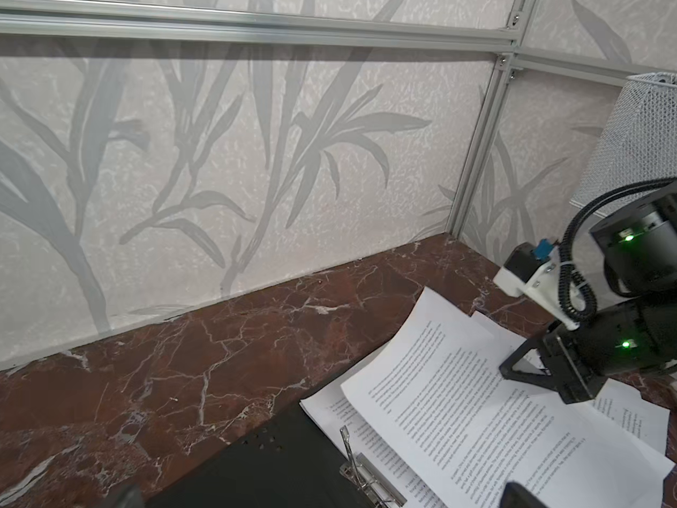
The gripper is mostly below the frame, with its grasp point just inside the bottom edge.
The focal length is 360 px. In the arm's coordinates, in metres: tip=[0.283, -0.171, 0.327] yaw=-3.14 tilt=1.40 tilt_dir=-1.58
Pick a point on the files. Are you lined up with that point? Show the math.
Files: pixel (475, 424)
Spot straight below the gripper: below the image
Gap right in the image ≈ 0.216 m
Gap up in the image ≈ 0.222 m
Image right, in the arm's axes = (cos(yaw), sin(yaw)) = (cos(-3.14), sin(-3.14)) = (-1.000, -0.002)
Image up, in the arm's axes = (-sin(yaw), cos(yaw)) = (0.002, -1.000)
Move = gap right * image right + gap up * image up = 0.216 * (-1.000, -0.002) + 0.222 * (0.002, -1.000) = (-0.216, -0.222) m
New position = tip + move = (0.283, -0.171) + (-0.216, -0.222) = (0.067, -0.393) m
Length of the move = sqrt((-0.216)^2 + (-0.222)^2) = 0.310 m
Lined up (within 0.02 m)? 0.310 >= 0.02, so no
